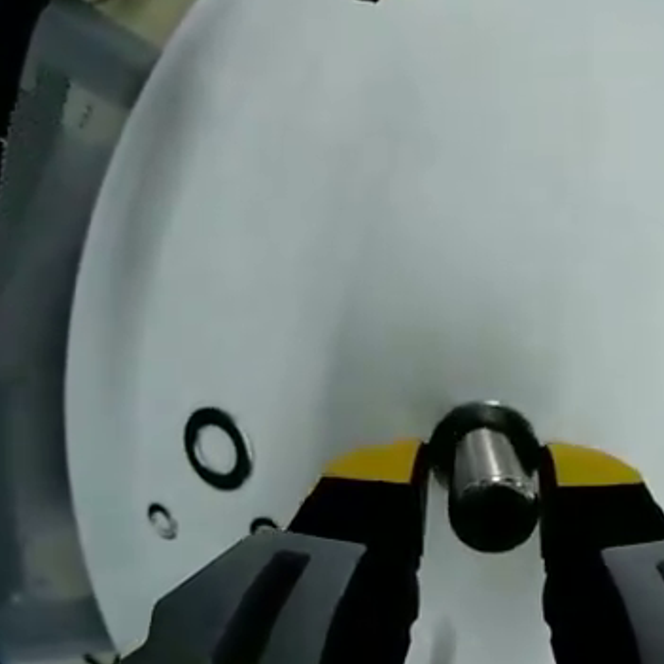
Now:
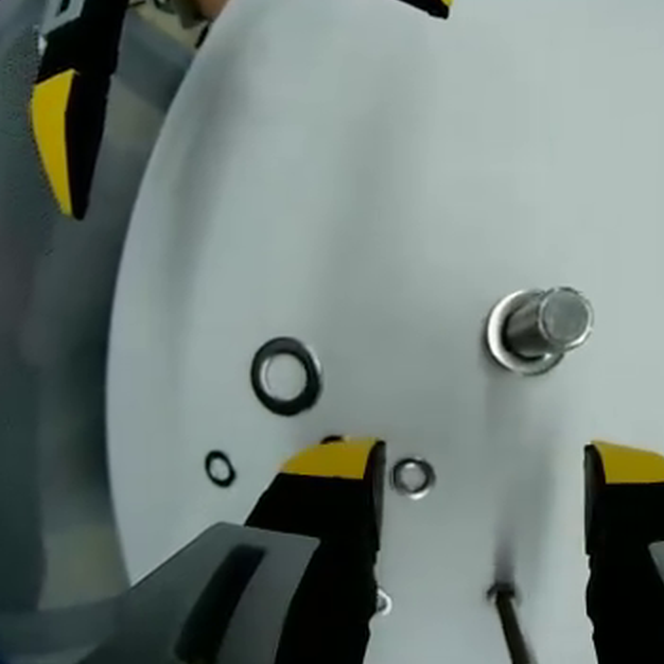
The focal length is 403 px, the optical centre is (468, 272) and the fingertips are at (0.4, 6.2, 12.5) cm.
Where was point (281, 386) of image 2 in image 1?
[214, 458]
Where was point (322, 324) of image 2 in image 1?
[263, 374]
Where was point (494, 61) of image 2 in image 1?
[495, 67]
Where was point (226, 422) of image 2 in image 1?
[166, 481]
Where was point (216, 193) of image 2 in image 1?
[159, 225]
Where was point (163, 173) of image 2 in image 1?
[117, 191]
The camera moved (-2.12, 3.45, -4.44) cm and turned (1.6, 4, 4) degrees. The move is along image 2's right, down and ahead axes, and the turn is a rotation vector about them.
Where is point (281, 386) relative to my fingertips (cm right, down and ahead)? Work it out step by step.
Match in image 1: (214, 458)
Lens distortion: too large to triangulate
Estimated depth ≈ 16.2 cm
Right of the camera ≈ -8.4 cm
Down from the camera ≈ 5.1 cm
From the fingertips = (right, down, depth) - fingertips = (-8.4, 5.1, 16.2) - (0.4, 6.2, 12.5) = (-8.8, -1.1, 3.7) cm
Would the fingertips close on that exact spot? no
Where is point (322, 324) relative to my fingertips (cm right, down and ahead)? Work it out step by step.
Match in image 1: (263, 374)
Lens distortion: too large to triangulate
Estimated depth ≈ 17.0 cm
Right of the camera ≈ -6.5 cm
Down from the camera ≈ 2.3 cm
From the fingertips = (right, down, depth) - fingertips = (-6.5, 2.3, 17.0) - (0.4, 6.2, 12.5) = (-6.9, -3.9, 4.5) cm
Would the fingertips close on that exact spot? no
